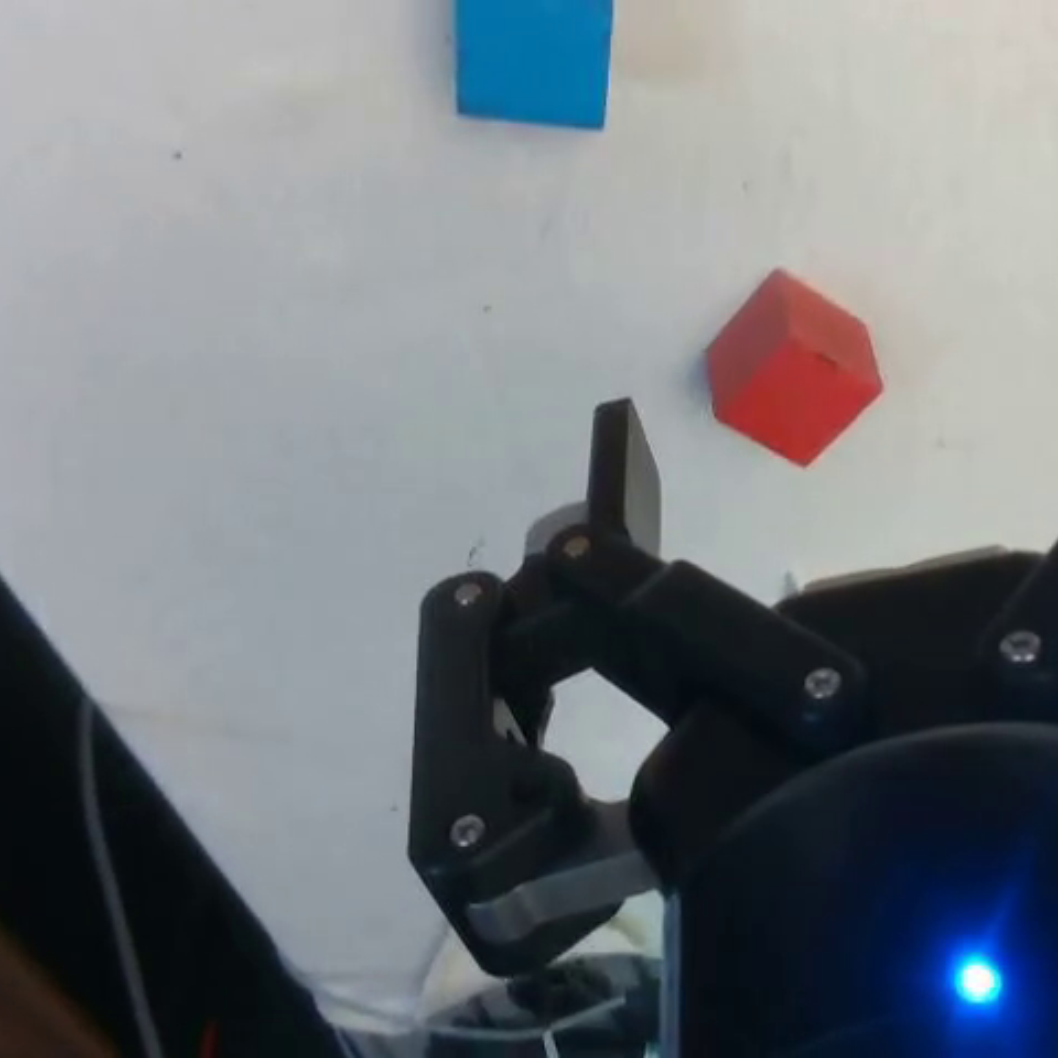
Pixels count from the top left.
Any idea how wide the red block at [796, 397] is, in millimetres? 68 millimetres or so.
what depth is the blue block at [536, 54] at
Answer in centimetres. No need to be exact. The camera is 43 centimetres from the blue block at [536, 54].
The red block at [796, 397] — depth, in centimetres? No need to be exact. About 54 centimetres.
